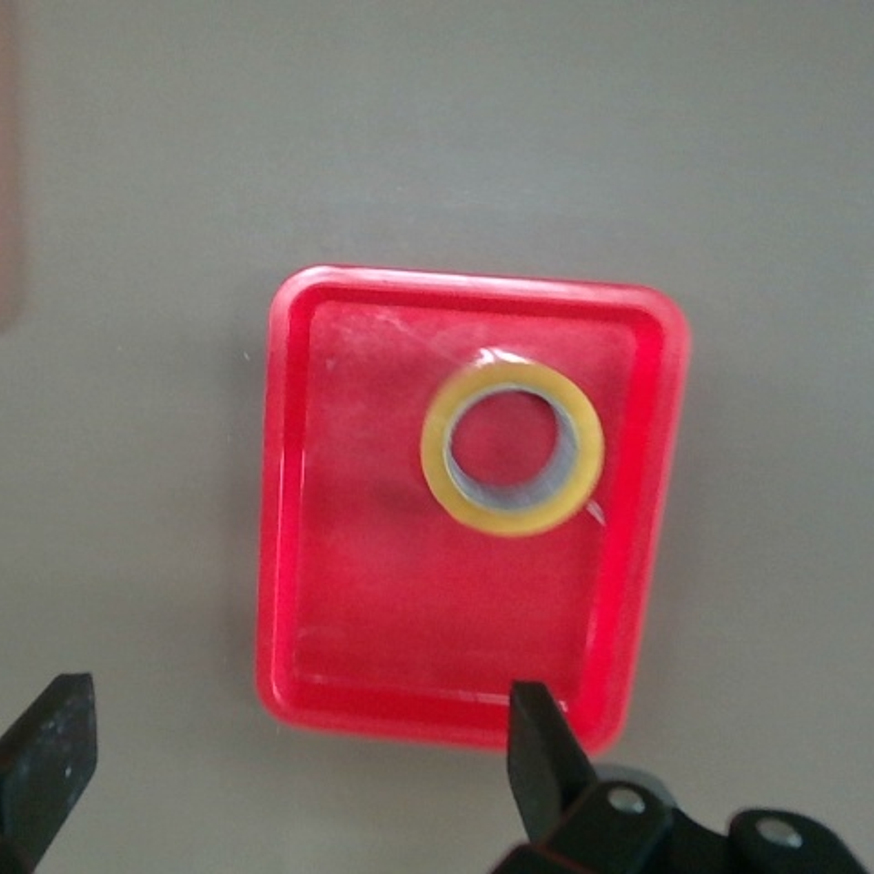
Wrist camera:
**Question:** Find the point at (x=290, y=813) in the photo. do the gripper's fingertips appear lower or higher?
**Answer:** Higher.

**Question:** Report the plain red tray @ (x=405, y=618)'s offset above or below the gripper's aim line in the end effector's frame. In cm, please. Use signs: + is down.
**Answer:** +11.4

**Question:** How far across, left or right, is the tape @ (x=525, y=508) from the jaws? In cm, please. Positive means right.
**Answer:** +12.4

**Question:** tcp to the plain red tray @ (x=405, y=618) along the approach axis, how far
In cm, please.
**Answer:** 34.8

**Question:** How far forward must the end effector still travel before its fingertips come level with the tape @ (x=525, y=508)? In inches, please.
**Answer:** 11.5

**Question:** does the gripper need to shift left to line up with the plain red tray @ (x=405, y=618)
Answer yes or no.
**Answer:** No.

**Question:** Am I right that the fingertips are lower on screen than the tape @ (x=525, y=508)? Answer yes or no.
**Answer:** Yes.

